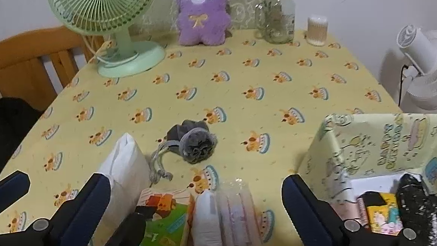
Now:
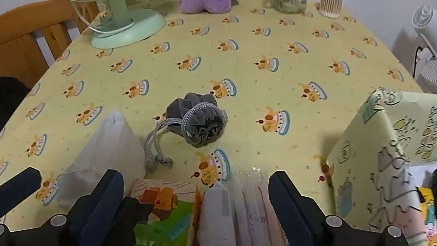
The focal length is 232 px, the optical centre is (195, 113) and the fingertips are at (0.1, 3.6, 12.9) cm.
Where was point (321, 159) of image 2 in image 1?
[294, 172]
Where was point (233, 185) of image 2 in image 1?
[220, 193]
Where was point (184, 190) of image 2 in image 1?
[180, 195]
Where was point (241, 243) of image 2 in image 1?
[225, 236]
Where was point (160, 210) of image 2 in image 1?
[162, 211]
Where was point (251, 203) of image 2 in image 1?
[233, 205]
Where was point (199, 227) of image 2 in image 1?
[192, 224]
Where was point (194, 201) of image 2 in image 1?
[188, 204]
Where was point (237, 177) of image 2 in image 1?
[223, 186]
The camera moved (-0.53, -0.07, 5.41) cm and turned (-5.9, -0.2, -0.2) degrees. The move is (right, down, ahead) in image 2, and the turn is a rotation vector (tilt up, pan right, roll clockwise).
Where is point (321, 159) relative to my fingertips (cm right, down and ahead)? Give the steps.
In image 1: (294, 172)
Lens distortion: too large to triangulate
Depth by eye ≈ 19.7 cm
Right of the camera ≈ 12.2 cm
Down from the camera ≈ 4.5 cm
From the fingertips = (right, down, depth) − fingertips = (12.2, 4.5, 19.7) − (0.1, 3.6, 12.9) = (12.1, 0.9, 6.8) cm
Between the fingers? no
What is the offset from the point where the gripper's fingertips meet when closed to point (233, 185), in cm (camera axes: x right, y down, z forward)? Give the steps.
In image 1: (220, 193)
Lens distortion: small
Corrected for the turn = (220, 193) rotated by (5.9, 0.2, 0.2) degrees = (220, 167)
Parallax in y = 167 − 185 = -18 px
Pixels from centre = 167 − 113 = 54 px
Depth = (focal length × move down − pixels from centre × move ahead) ÷ parallax = (232 × (-0.07) − 54 × 5.41) ÷ (-18) = (-16.24 − 292.14) ÷ (-18) = -308.38 ÷ (-18) = 17.1 cm
Right of the camera ≈ 2.9 cm
Down from the camera ≈ 5.6 cm
From the fingertips = (right, down, depth) − fingertips = (2.9, 5.6, 17.1) − (0.1, 3.6, 12.9) = (2.8, 2.0, 4.2) cm
Between the fingers? no
